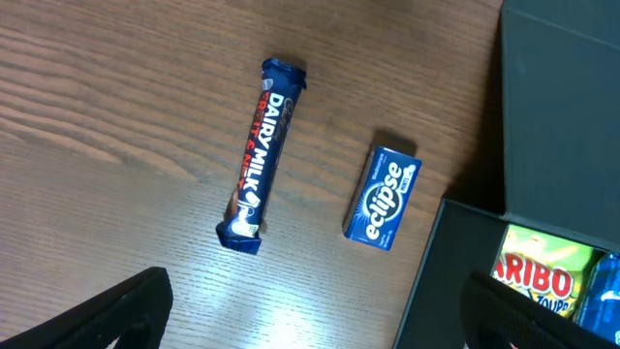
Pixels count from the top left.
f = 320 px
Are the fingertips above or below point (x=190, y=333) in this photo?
above
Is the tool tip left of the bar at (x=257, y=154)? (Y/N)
N
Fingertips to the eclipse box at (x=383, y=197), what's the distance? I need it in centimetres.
around 15.9 cm
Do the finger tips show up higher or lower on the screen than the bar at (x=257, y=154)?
lower
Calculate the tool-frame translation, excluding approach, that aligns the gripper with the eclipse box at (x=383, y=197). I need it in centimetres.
5.5 cm right, 5.1 cm down
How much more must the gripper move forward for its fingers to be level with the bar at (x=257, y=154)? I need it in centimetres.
around 14.2 cm
